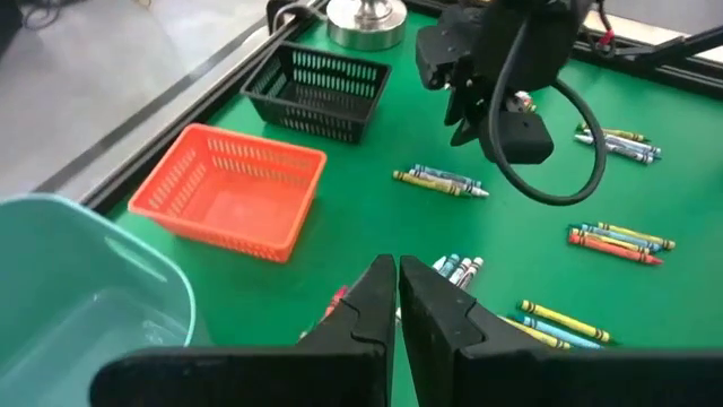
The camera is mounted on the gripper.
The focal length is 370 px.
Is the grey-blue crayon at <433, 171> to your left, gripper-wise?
no
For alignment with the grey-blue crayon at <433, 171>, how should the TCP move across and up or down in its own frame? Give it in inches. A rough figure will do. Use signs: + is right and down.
(3, 2)
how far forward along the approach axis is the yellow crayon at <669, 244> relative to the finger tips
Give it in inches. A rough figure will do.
10
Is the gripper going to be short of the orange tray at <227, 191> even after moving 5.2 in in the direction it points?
yes
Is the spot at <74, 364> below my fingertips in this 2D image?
yes
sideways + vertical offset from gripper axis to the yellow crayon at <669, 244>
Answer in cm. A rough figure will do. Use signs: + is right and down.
(31, 11)
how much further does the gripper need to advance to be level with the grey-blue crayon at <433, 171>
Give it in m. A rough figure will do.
0.32
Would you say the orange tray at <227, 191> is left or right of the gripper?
left
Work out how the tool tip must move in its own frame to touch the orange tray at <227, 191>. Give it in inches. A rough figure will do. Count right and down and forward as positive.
(-6, 3, 11)
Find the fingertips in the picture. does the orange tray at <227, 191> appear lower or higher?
higher
